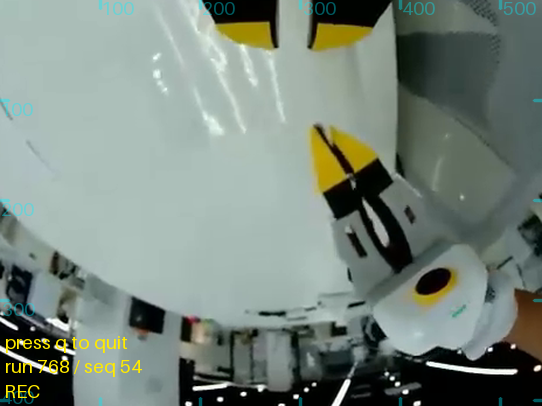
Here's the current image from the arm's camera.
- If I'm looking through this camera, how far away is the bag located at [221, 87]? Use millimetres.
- Approximately 215 mm.
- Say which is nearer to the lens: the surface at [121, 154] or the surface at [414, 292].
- The surface at [414, 292].
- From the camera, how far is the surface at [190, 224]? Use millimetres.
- Approximately 388 mm.
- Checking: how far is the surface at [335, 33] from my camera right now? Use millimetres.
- Approximately 78 mm.
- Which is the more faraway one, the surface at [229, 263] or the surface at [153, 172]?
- The surface at [229, 263].
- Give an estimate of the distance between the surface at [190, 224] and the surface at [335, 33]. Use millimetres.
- Approximately 362 mm.
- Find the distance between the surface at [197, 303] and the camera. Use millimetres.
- Approximately 721 mm.
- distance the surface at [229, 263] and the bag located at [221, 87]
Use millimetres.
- Approximately 354 mm.
